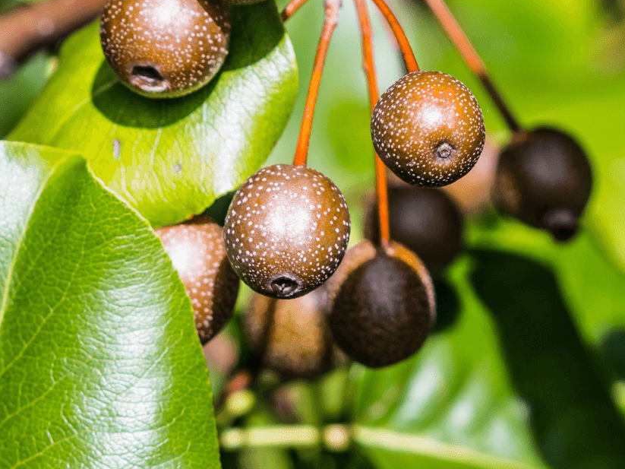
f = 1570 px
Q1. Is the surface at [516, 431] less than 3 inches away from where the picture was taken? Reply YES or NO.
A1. NO

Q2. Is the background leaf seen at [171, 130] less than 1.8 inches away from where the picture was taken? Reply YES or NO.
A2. NO

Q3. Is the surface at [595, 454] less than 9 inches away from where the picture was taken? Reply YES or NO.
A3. YES

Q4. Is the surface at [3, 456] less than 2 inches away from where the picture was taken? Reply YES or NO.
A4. NO

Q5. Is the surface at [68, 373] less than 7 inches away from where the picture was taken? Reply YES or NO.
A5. YES

